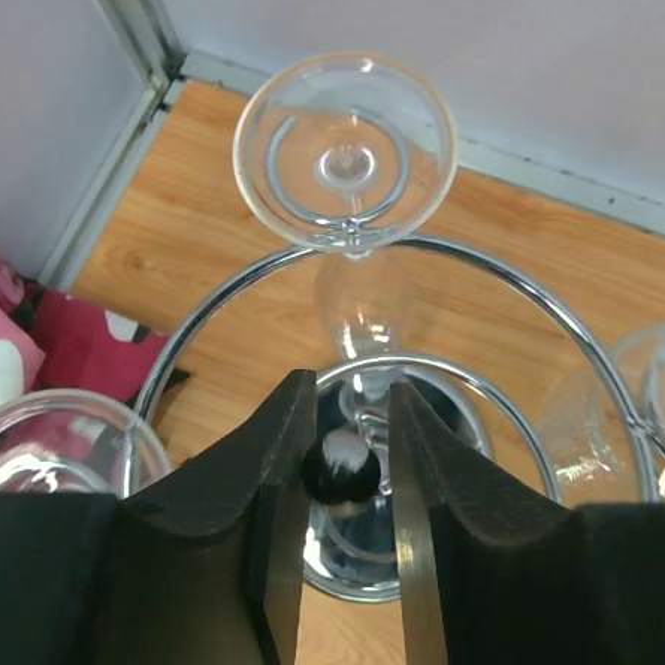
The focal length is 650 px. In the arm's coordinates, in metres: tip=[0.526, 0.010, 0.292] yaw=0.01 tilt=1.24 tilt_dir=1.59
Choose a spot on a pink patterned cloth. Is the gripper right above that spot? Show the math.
Pink patterned cloth: pixel (0, 339)
Going straight down, the gripper lands at: (369, 497)
Gap right in the image ≈ -0.202 m
Gap up in the image ≈ 0.073 m
Image right, in the arm's axes = (cos(yaw), sin(yaw)) = (cos(0.01), sin(0.01)) = (1.000, 0.010)
Image up, in the arm's axes = (-sin(yaw), cos(yaw)) = (-0.010, 1.000)
Move = gap right × image right + gap up × image up = -0.202 × (1.000, 0.010) + 0.073 × (-0.010, 1.000) = (-0.203, 0.071) m
New position = tip + move = (0.526, 0.010) + (-0.203, 0.071) = (0.323, 0.081) m
Length of the move = √((-0.203)² + 0.071²) = 0.215 m
Lined up (within 0.02 m)? 0.215 ≥ 0.02, so no
